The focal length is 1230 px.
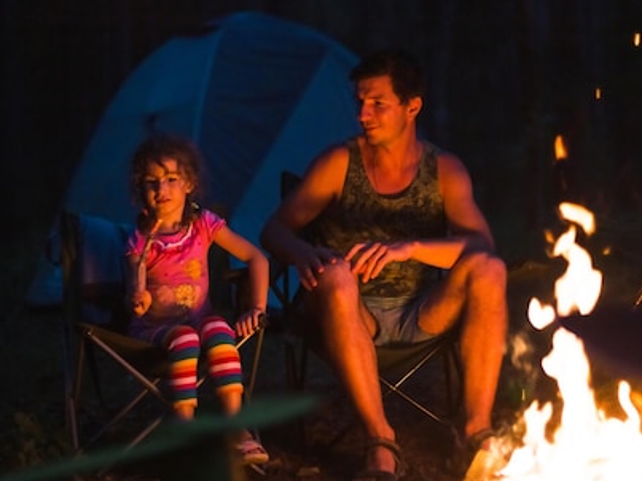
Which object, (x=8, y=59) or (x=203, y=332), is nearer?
(x=203, y=332)

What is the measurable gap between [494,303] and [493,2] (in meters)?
17.3

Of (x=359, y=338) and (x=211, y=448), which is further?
(x=359, y=338)

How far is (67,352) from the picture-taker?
389 cm

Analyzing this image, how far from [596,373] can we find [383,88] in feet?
4.89

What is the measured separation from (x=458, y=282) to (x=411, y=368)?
320mm

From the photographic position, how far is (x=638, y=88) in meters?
8.13

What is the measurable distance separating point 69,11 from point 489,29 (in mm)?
7523

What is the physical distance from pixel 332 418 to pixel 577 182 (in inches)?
258

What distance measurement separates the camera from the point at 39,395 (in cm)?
508

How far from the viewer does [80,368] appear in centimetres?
375

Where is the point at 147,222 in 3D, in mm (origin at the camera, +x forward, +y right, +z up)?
(3850, -541, 57)

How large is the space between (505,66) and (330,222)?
805 inches

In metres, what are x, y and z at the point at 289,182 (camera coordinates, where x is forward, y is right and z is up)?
(4.38, -0.11, 0.21)

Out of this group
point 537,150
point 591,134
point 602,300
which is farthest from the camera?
point 591,134

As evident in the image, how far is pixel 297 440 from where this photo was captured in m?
4.05

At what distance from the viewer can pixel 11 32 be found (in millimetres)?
13523

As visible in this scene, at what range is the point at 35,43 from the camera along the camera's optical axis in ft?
72.6

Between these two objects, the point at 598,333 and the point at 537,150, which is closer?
the point at 598,333

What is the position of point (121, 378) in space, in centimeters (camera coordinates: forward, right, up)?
(557, -90, -62)

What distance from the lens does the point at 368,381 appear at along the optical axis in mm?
3541

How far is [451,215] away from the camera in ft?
12.8

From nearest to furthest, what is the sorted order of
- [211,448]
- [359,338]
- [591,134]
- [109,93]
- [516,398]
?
[211,448]
[359,338]
[516,398]
[591,134]
[109,93]
